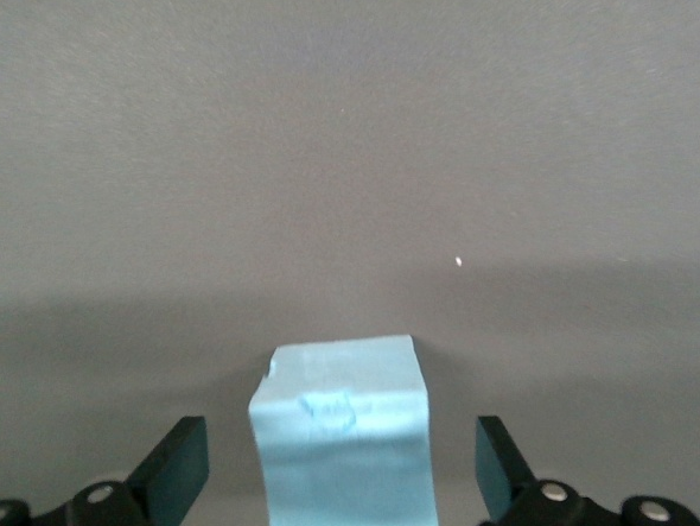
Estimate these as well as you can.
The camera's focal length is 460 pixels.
### What's the depth of pixel (583, 187) in this frame? (in centimeters) Leave out the unit.
20.0

### What's the camera's distance to pixel (465, 217)? (in centimeters) Leave out the unit.
20.3

### Depth estimate for pixel (30, 185), please. (in centimeters) Leave out the unit.
20.1

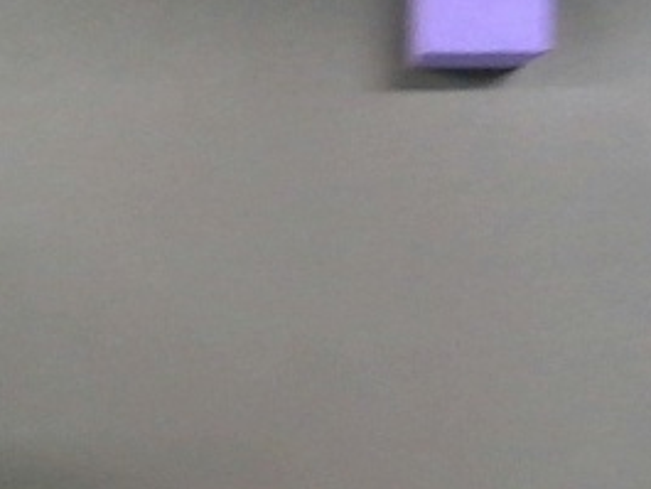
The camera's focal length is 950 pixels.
### What's the depth of pixel (416, 133) in this frame? (in centimeters) Leave out the unit.
53.5

### What's the camera's distance to pixel (590, 143)? (in centimeters) Leave out the unit.
53.5

### Depth estimate for pixel (522, 183), please. (in centimeters) Leave out the unit.
53.6

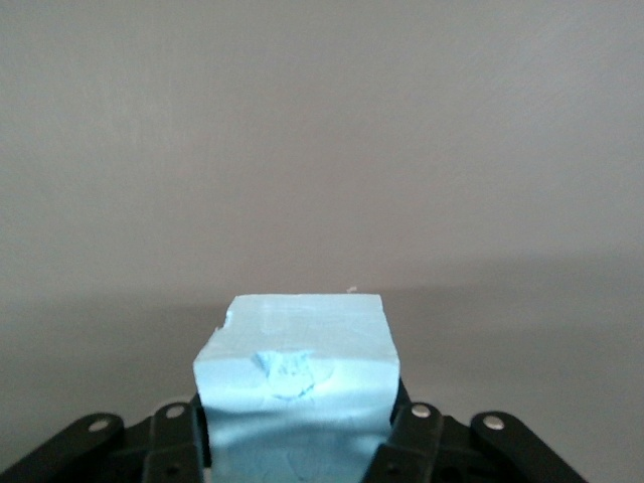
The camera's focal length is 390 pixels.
### What's the depth of pixel (378, 455) in this frame? (in centimeters) Leave out the unit.
8.9

### What's the camera's distance to pixel (119, 423)? (in centimeters) Leave out the unit.
11.3

### Depth estimate for pixel (91, 216), please. (in centimeters) Leave out the unit.
28.4

